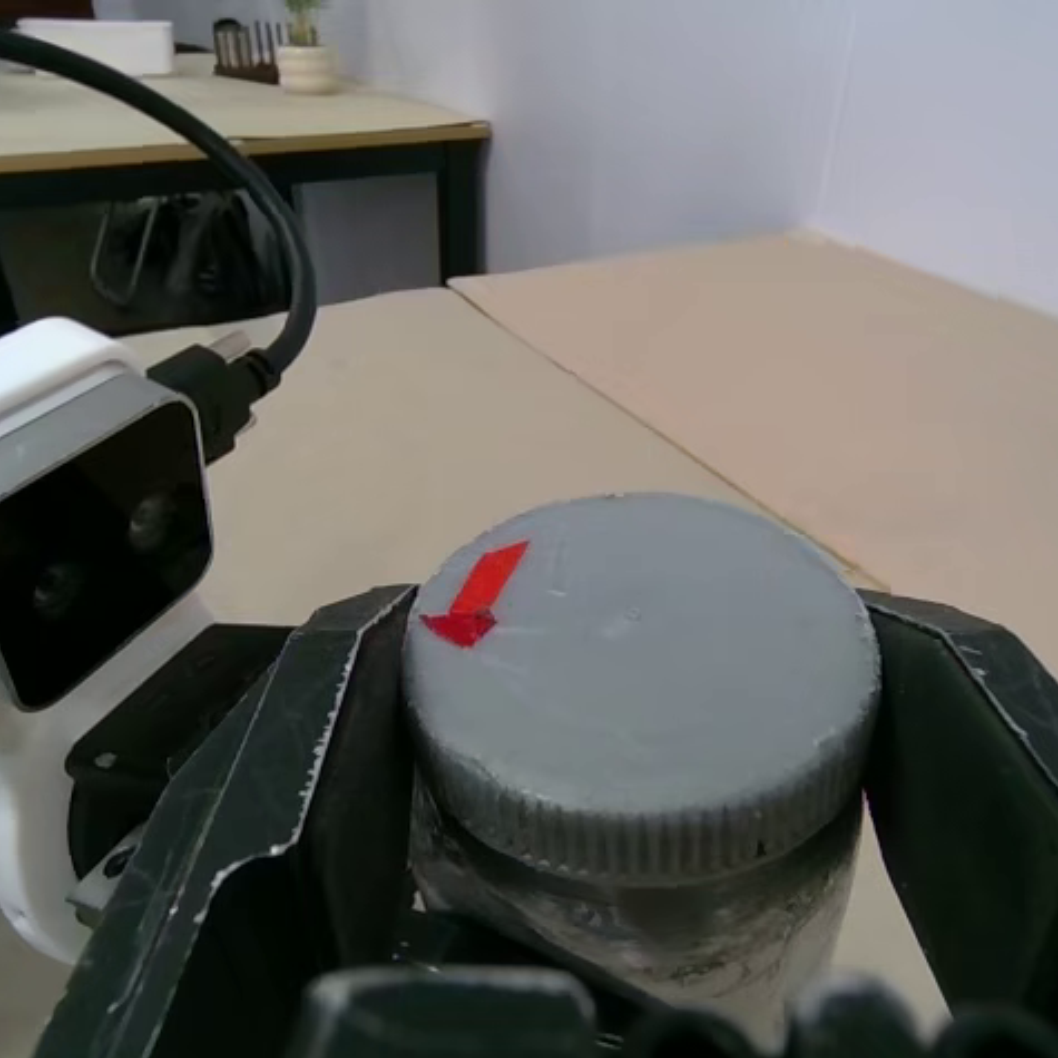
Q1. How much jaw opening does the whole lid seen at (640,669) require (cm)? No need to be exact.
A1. About 4 centimetres

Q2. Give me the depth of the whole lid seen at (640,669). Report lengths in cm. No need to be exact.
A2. About 8 centimetres

